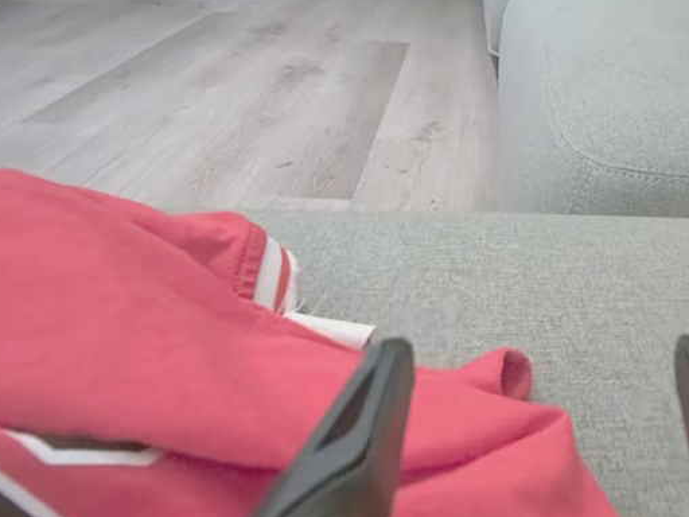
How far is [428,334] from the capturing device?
218mm

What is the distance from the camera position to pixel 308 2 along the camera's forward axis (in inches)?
107.61

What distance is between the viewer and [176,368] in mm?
131

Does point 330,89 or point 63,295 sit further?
point 330,89

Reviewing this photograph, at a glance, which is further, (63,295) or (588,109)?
(588,109)

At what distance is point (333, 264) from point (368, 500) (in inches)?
7.37

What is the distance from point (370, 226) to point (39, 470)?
197mm

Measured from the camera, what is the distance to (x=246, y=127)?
4.935 feet

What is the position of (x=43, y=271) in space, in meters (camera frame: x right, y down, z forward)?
(-0.054, 0.003, 0.143)

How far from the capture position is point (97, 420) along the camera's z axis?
0.121 metres

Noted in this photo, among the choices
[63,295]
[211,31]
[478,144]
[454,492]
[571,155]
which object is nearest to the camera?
[454,492]

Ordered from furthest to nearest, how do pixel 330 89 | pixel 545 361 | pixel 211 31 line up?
1. pixel 211 31
2. pixel 330 89
3. pixel 545 361

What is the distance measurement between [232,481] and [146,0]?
2828 mm

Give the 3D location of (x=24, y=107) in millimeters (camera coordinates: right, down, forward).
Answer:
(-654, -317, 1646)

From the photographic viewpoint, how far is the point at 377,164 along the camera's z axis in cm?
130.3

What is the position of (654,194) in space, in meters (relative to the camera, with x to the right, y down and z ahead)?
(0.224, -0.050, 0.450)

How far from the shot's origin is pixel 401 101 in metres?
1.637

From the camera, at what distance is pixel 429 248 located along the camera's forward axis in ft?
0.902

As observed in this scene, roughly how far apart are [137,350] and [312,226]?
172 millimetres

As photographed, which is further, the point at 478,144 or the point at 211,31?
the point at 211,31

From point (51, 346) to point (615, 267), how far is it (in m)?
0.200

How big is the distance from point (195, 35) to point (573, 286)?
215.2 cm

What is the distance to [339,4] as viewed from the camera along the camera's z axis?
2.703 m
